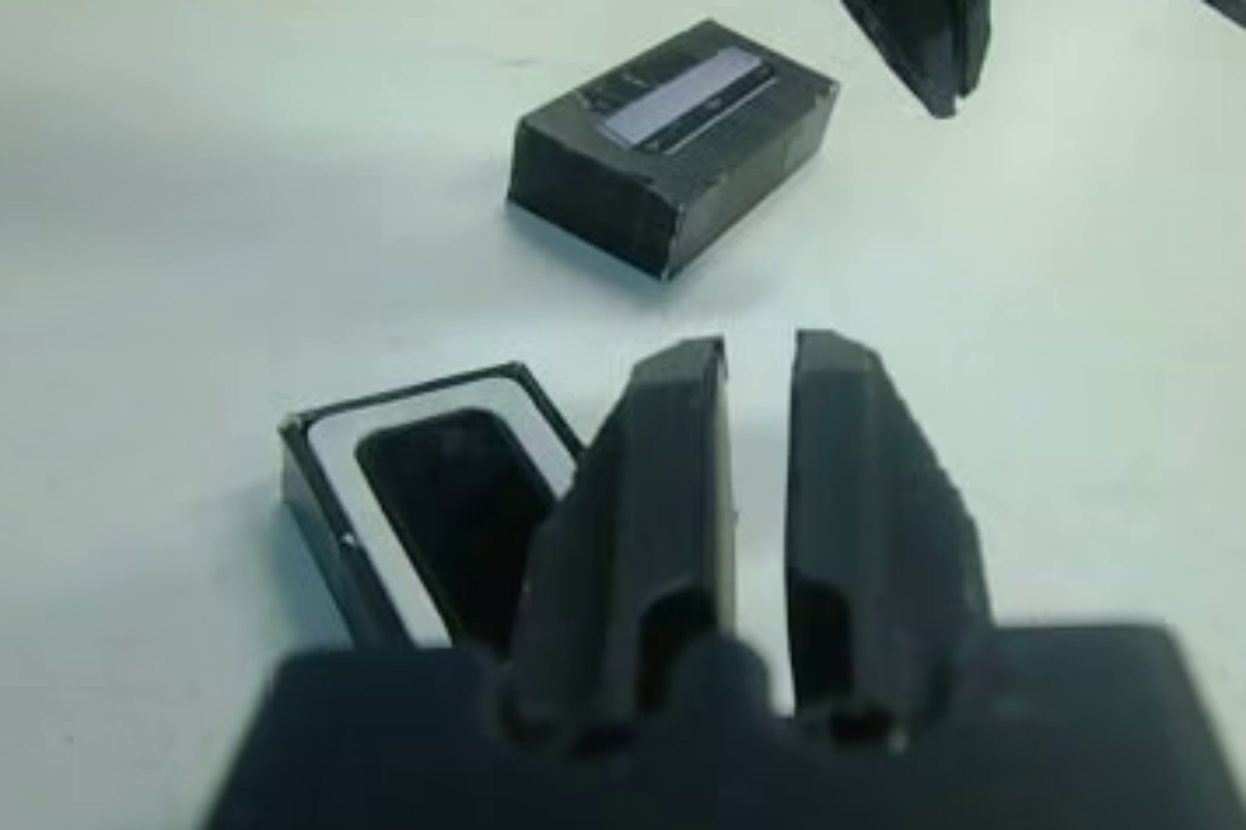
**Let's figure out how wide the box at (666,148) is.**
5.8 centimeters

